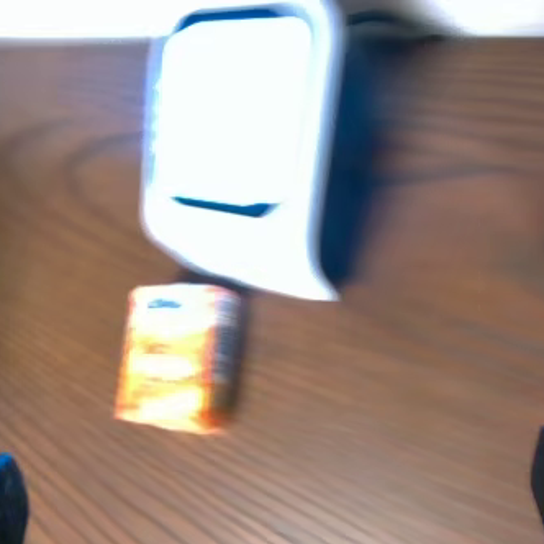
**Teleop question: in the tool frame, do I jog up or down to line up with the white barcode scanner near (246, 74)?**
Up.

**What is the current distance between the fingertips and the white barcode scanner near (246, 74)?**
Approximately 0.168 metres.

